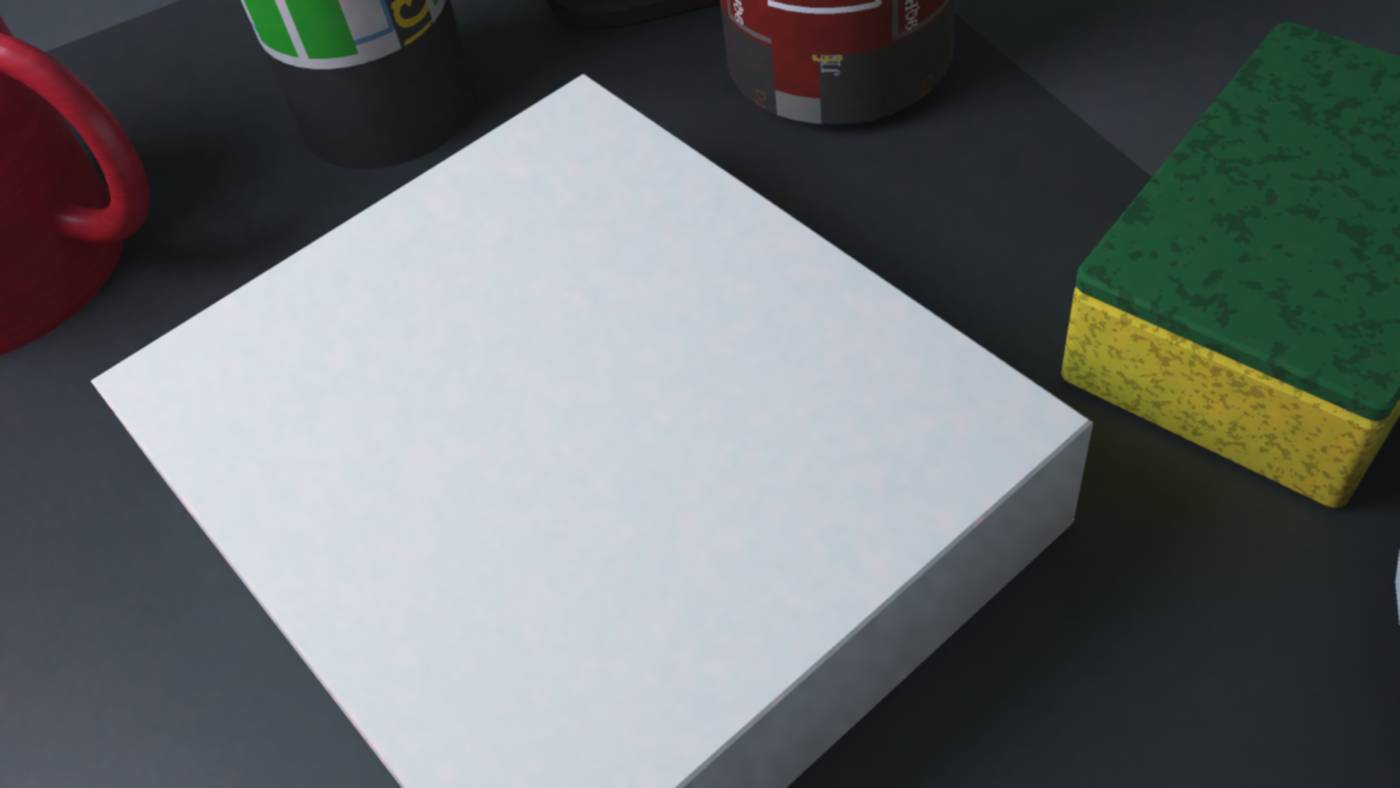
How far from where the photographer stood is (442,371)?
1.039 feet

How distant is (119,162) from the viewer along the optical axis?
0.358 m

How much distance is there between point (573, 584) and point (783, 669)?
4.8 cm

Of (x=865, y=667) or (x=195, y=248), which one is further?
(x=195, y=248)

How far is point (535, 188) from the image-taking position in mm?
353

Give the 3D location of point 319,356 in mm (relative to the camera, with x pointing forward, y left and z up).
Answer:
(324, 92, 9)

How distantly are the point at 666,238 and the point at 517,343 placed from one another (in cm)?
4.7

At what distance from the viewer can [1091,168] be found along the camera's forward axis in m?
0.394

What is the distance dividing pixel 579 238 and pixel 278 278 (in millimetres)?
78

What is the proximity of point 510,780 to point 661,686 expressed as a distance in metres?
0.033

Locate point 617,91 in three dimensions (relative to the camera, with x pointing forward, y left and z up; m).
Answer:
(0.440, 0.027, 0.100)

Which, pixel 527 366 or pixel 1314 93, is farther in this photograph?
pixel 1314 93

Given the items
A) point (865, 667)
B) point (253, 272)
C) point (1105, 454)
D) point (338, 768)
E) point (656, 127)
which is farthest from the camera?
point (253, 272)

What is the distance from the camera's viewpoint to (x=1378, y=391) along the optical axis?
0.935 feet

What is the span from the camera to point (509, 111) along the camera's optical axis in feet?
1.444

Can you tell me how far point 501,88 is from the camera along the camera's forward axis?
0.448 metres

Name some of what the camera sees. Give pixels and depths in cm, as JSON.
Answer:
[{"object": "box", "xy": [599, 465], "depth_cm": 29.5}]

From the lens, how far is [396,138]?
0.422 meters
